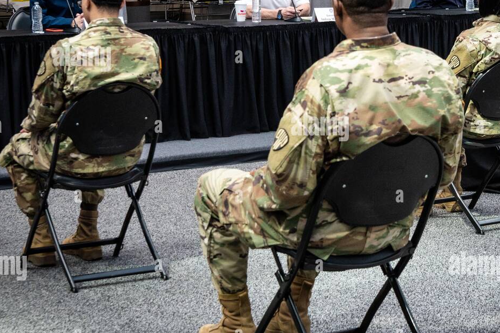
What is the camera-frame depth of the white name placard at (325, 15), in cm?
529.7
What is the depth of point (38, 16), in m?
4.668
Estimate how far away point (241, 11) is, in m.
5.512
